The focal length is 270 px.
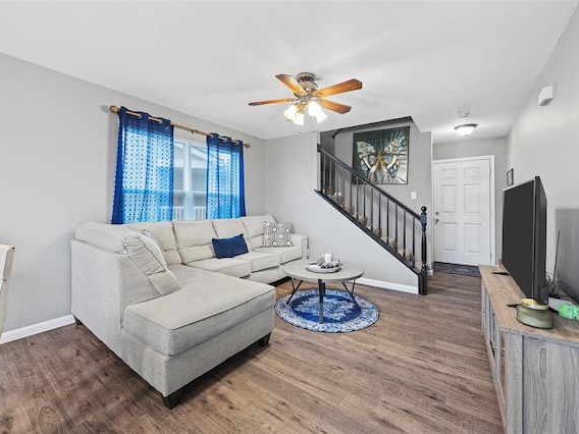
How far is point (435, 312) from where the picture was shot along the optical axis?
3.04 m

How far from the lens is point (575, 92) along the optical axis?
5.74 feet

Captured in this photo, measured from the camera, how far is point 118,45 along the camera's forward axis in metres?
2.14

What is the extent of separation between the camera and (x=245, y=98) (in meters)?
3.20

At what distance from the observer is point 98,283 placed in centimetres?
209

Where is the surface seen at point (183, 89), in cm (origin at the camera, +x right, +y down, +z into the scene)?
(-116, -140, 296)

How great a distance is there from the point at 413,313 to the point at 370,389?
1.49 metres

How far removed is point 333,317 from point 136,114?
10.3ft

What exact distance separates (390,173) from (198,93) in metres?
3.49

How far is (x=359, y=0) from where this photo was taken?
169cm

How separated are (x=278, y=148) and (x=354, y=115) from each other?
163 cm

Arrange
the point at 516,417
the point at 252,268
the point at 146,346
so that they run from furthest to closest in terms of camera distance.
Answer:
the point at 252,268 > the point at 146,346 > the point at 516,417

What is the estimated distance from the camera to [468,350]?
2.23 m

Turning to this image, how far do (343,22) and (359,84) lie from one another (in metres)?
0.49

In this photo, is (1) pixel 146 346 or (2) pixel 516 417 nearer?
(2) pixel 516 417

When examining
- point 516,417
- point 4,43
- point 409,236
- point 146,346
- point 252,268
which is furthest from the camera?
point 409,236

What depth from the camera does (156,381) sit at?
1583 millimetres

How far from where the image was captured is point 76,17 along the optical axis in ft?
6.00

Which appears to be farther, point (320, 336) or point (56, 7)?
point (320, 336)

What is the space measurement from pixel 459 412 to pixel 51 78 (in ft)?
13.6

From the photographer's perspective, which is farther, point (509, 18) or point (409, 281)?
point (409, 281)

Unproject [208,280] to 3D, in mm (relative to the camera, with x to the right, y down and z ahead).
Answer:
(-711, 556, 2361)

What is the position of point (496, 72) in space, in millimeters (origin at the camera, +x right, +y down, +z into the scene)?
(1943, -1353, 2593)
